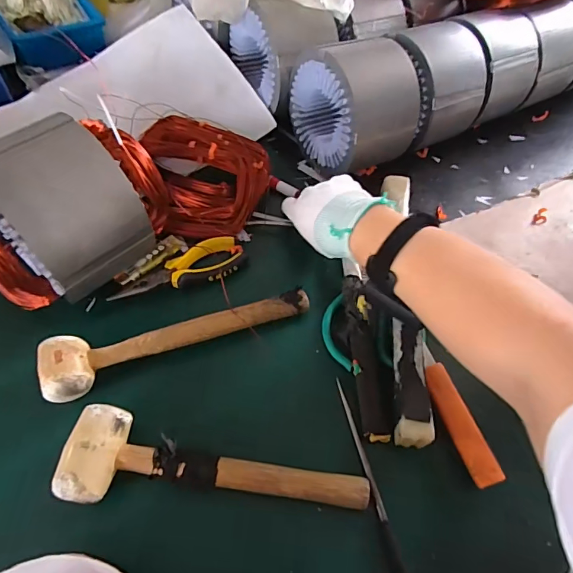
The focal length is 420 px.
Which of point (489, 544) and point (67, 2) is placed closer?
point (489, 544)

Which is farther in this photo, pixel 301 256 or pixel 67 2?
pixel 67 2

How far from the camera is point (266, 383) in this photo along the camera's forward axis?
0.411m

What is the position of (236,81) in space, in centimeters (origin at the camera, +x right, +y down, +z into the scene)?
(-7.4, -30.5, 64.3)

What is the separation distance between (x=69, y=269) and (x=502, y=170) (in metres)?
0.629

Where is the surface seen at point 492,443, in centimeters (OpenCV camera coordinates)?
(18.7, 14.3, 36.5)

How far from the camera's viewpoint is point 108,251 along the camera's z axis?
40.8 centimetres

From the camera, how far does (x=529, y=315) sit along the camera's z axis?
0.799 ft

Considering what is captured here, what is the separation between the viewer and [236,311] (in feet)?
1.444

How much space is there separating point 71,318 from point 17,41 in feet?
1.532

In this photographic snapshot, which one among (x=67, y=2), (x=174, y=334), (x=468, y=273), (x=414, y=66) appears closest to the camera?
(x=468, y=273)

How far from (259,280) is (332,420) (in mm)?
202

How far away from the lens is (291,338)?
1.452ft

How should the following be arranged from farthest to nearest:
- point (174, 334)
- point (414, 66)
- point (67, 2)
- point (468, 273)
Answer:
point (67, 2) > point (414, 66) > point (174, 334) > point (468, 273)

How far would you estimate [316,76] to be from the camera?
0.536 metres

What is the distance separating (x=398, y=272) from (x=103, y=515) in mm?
319

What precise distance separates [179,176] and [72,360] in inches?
12.28

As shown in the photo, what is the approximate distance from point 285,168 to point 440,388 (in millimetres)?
382

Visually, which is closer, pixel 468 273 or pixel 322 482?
pixel 468 273

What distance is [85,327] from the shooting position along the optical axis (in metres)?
0.457

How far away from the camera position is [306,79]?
559 millimetres

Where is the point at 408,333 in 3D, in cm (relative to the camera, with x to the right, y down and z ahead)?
(12.1, 4.7, 40.6)

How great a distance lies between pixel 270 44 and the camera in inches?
22.58
